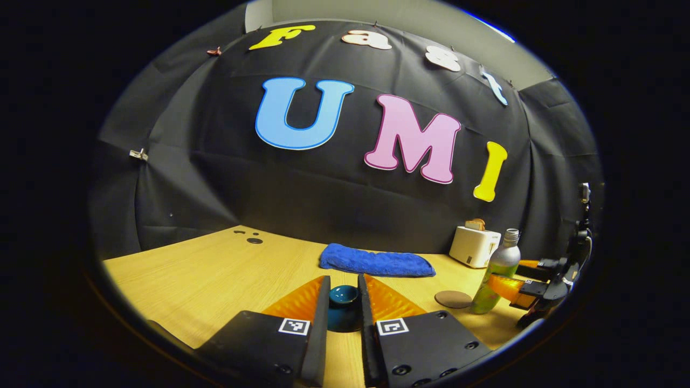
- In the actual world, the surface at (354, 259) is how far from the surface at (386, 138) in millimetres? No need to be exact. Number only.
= 471
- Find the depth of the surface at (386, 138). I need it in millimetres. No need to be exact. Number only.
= 582
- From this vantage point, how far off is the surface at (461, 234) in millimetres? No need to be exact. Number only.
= 645
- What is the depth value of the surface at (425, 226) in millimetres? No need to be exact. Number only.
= 662
